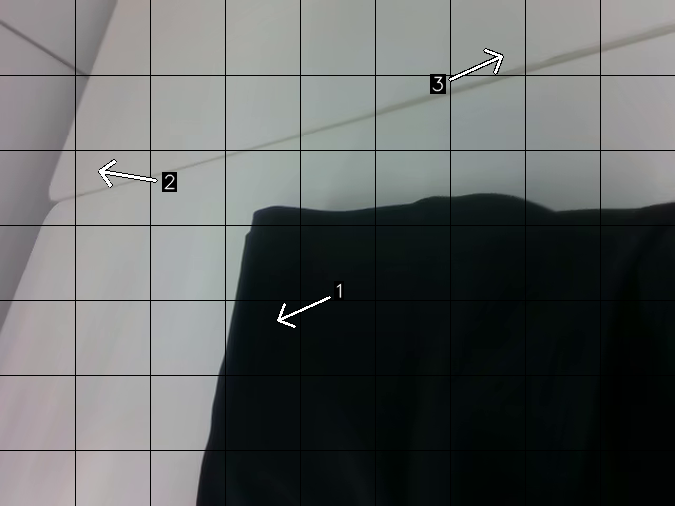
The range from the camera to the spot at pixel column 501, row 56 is 358 mm.
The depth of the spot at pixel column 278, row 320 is 324 mm.
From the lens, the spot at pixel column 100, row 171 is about 660 mm away.
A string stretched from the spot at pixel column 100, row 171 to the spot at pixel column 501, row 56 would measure 454 mm.
